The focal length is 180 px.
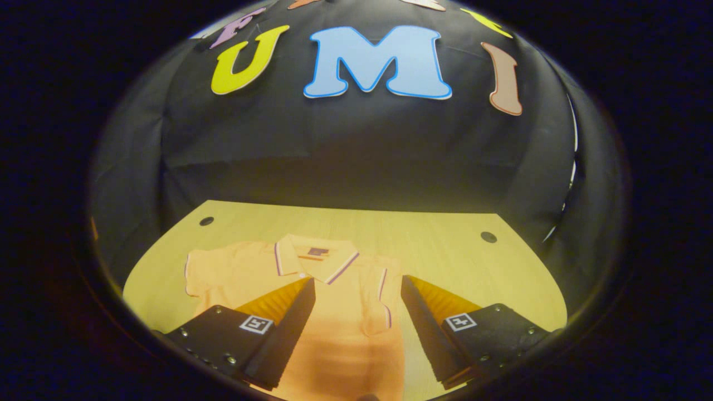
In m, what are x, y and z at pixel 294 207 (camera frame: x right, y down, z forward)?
(-0.187, 0.005, 0.505)

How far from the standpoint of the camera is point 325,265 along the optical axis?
0.301 m

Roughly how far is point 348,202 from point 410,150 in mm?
233

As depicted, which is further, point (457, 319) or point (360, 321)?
point (360, 321)

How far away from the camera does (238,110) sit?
35.6cm

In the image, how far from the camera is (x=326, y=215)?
472mm

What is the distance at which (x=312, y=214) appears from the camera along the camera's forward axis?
475 millimetres

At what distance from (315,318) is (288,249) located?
171 mm

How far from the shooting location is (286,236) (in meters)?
0.363

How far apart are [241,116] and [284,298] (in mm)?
533

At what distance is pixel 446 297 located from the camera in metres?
0.096

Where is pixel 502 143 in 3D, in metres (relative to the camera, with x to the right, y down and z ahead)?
(0.418, -0.202, 0.352)

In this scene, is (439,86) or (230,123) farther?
(230,123)

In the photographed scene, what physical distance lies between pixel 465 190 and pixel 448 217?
10.9 cm

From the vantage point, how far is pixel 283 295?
0.347ft

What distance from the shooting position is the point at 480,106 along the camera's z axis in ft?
0.986
